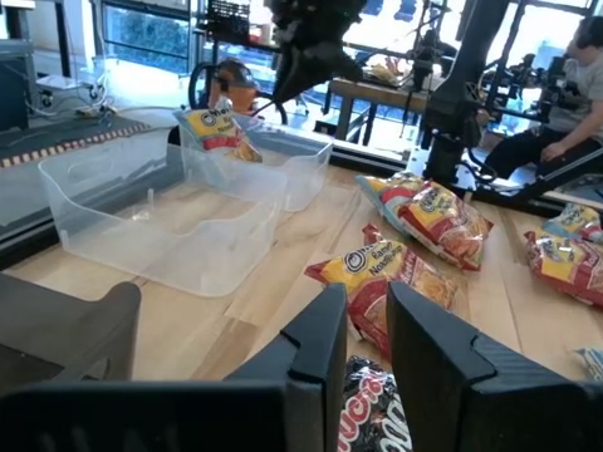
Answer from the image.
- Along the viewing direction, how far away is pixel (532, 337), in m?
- 0.38 m
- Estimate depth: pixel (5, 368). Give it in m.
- 0.27 m
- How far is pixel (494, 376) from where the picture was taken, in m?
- 0.06 m
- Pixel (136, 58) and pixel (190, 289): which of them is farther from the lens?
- pixel (136, 58)
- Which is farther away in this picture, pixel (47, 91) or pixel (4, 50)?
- pixel (47, 91)
